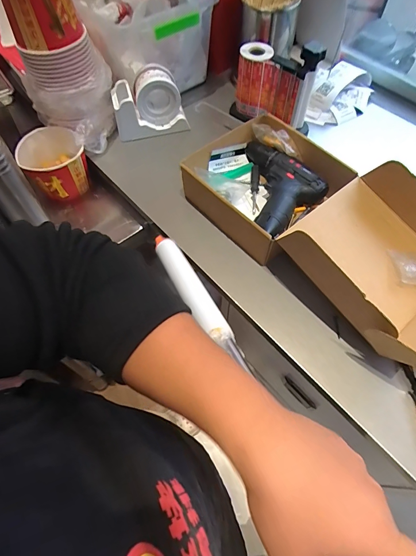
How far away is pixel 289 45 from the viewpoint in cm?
72.5

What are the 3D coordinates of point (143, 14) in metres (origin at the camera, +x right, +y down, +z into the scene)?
(-0.126, -0.513, 0.639)

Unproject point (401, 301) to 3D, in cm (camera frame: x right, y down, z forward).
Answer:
(28.0, 3.4, 47.4)

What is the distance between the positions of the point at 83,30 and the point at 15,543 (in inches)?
26.34

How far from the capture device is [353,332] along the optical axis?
1.601 feet

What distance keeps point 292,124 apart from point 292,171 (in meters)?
0.136

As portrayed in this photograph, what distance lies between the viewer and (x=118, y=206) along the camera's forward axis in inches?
28.83

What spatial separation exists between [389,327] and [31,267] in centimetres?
38.1

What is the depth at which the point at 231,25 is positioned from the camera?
2.388 feet

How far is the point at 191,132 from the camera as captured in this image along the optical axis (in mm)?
713

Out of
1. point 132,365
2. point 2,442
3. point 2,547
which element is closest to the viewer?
point 2,547

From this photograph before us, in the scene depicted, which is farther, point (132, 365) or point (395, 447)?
point (395, 447)

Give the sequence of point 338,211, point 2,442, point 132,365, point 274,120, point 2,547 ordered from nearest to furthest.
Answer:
point 2,547
point 2,442
point 132,365
point 338,211
point 274,120

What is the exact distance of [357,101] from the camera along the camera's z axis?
0.732m

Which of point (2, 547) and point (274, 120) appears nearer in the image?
point (2, 547)

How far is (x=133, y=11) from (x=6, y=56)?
0.414 metres

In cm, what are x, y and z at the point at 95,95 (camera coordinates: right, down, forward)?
(-22.0, -35.5, 63.9)

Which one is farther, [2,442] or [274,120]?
[274,120]

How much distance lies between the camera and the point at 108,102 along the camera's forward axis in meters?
0.687

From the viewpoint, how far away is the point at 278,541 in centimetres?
17.1

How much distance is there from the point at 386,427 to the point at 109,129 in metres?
0.727

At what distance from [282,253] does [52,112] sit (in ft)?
1.682

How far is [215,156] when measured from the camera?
0.608 metres
